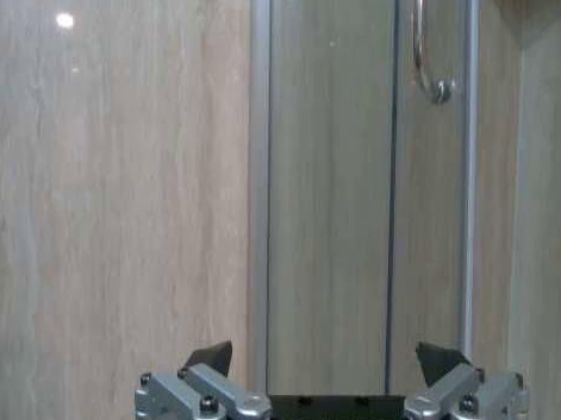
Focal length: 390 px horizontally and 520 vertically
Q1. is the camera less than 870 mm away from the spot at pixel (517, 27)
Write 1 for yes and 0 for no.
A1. 0

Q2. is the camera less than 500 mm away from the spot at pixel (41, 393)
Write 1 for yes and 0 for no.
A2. 0

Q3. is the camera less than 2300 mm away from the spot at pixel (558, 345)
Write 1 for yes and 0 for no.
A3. 1

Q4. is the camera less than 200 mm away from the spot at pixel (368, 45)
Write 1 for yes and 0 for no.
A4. 0

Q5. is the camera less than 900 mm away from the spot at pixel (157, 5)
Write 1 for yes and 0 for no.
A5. 1

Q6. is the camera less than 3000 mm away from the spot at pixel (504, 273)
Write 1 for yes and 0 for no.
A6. 1

